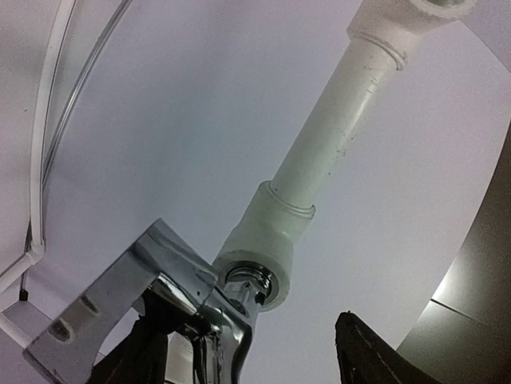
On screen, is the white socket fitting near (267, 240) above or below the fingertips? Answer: above
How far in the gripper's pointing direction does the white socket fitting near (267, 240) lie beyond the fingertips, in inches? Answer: about 1.8 in
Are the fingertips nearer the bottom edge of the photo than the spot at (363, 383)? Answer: no
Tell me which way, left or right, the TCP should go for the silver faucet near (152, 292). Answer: left
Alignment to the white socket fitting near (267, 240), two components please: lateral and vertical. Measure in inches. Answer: 0.2 in right / 0.3 in up
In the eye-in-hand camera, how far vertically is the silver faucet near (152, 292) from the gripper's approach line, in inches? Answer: 0.9 in up
